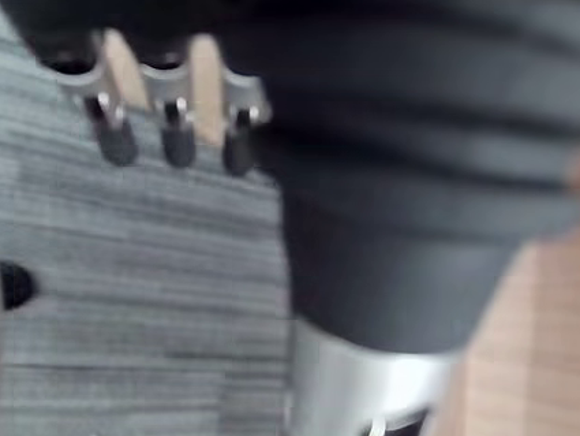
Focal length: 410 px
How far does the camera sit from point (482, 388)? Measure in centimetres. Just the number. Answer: 76.6
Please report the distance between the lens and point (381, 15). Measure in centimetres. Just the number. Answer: 4.3
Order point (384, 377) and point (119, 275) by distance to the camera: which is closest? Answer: point (384, 377)
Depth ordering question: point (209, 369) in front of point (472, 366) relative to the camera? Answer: yes
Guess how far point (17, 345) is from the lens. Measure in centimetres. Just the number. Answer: 48.5
